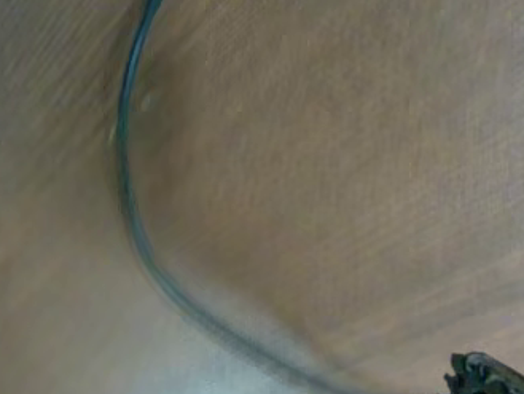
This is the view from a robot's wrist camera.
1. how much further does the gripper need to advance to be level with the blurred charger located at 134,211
0.166m
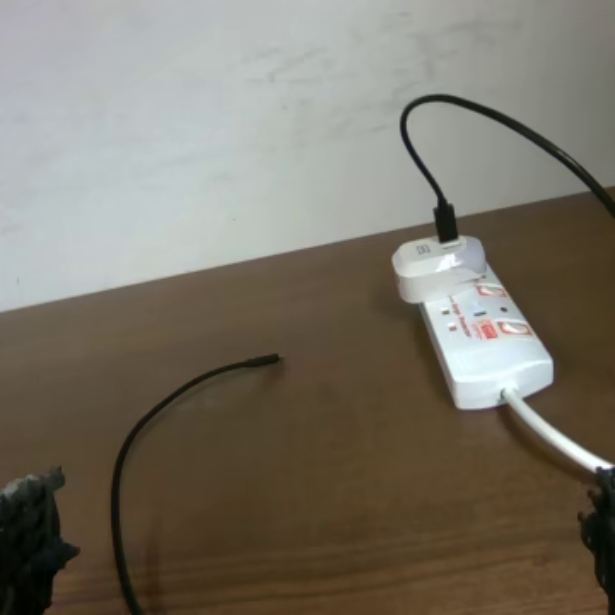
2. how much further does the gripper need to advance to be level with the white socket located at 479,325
0.267m
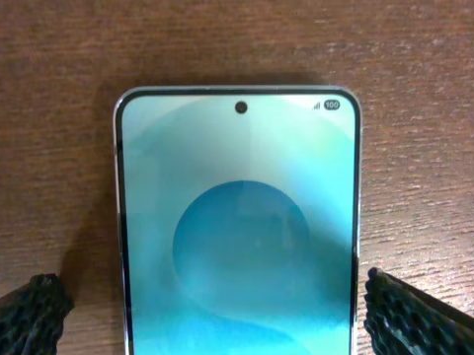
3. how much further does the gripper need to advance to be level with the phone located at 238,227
0.005m
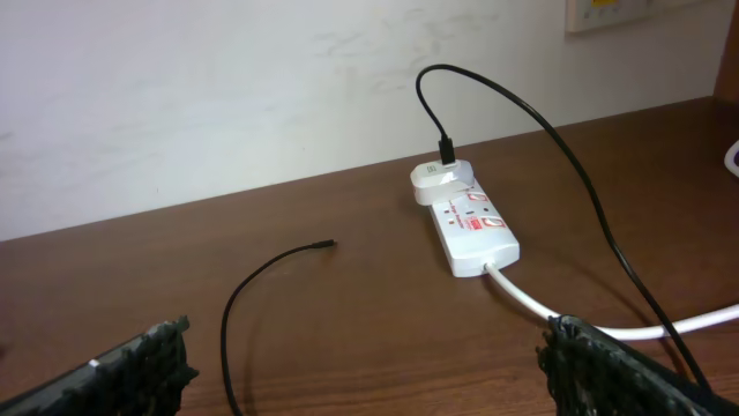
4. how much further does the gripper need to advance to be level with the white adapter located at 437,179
0.318m
